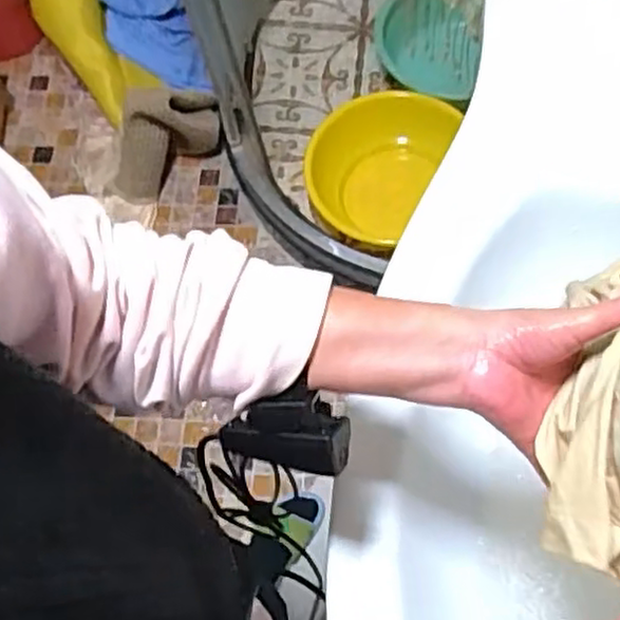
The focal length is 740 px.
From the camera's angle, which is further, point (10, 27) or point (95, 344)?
point (10, 27)

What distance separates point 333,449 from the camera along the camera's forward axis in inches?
15.63

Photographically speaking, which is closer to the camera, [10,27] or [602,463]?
[602,463]

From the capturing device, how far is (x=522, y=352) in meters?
0.402

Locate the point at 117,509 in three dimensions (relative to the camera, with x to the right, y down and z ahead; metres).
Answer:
(-0.083, 0.089, 0.325)

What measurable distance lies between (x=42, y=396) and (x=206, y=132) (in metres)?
1.519

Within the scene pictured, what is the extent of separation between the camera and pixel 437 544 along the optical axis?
1.868ft

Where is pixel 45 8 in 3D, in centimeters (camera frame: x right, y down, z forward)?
(-62.5, -71.2, 199.2)

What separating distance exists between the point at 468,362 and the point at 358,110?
144.2 cm

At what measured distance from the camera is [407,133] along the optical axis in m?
1.727

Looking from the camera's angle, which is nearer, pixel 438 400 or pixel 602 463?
pixel 602 463

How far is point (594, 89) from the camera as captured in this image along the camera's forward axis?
780mm

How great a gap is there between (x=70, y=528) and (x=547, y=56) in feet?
2.269

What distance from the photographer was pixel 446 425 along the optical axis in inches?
23.65

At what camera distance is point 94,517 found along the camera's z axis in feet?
0.989

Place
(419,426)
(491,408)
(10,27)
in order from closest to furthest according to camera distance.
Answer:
1. (491,408)
2. (419,426)
3. (10,27)

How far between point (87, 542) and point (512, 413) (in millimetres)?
236

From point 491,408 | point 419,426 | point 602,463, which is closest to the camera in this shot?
point 602,463

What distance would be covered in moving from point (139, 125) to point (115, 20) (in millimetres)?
383

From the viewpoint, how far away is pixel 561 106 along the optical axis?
798 mm

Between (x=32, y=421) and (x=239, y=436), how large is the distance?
0.145m

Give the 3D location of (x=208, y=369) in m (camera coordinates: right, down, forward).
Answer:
(-0.051, 0.033, 0.389)

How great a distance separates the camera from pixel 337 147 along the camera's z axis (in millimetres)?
1782
